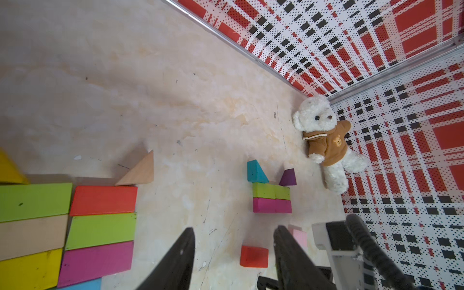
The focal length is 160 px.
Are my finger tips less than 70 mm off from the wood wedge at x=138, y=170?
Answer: no
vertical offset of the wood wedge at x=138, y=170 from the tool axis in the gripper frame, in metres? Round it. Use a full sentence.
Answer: In the gripper's own frame, the vertical correction needed to align with the wood wedge at x=138, y=170 is 0.03 m down.
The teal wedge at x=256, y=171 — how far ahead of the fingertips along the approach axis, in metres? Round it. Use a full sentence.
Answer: Along the gripper's pointing direction, the teal wedge at x=256, y=171 lies ahead of the fingertips by 0.22 m.
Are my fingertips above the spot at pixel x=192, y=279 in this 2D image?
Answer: Yes.
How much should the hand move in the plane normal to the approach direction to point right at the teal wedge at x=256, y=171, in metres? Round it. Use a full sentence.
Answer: Aligning the claw with the teal wedge at x=256, y=171 in gripper coordinates takes 0.05 m to the right and 0.12 m down.
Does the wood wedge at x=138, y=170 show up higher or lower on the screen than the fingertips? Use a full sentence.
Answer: The wood wedge at x=138, y=170 is higher in the photo.
